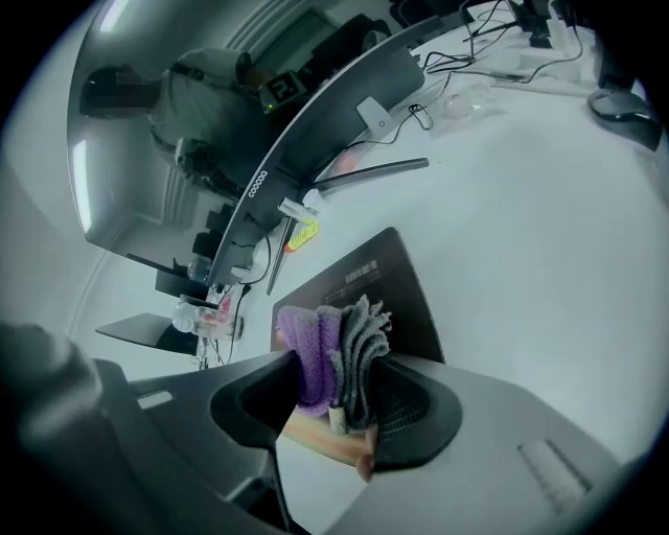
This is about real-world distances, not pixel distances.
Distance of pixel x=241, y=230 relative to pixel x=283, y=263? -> 0.106m
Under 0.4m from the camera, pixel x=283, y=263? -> Yes
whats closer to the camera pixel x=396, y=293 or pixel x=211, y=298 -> Pixel x=396, y=293
